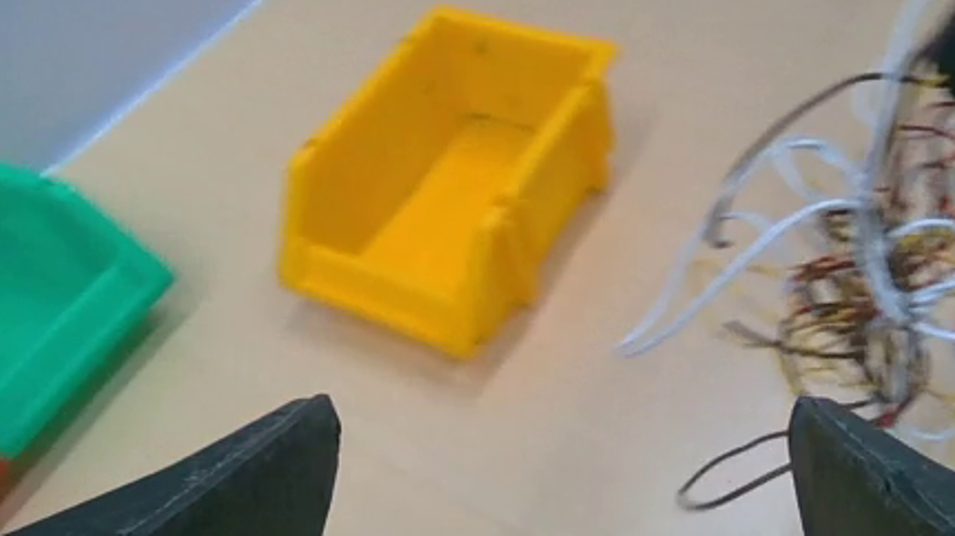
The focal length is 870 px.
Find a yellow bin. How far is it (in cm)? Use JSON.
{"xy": [428, 204], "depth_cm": 50.2}
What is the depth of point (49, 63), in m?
0.543
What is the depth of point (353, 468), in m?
0.409
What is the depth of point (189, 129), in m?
0.571
